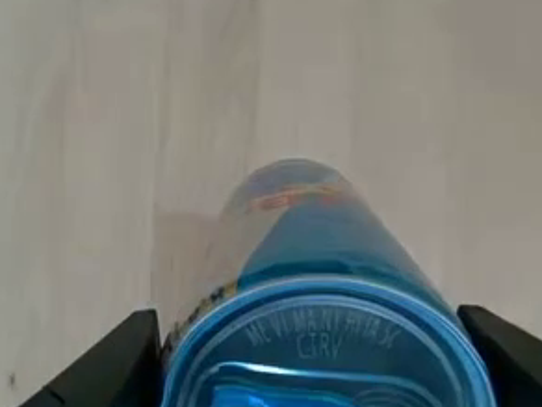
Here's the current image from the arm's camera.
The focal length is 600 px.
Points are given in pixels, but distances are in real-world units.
- How far off is the spot at column 110, row 290 from the spot at column 156, row 346?
- 20.8 centimetres.
- What distance is the spot at column 466, row 56 from the camera at?
- 30.9 centimetres.
- Tell me the distance from the camera to the spot at column 494, row 95.
- 30.7 centimetres.
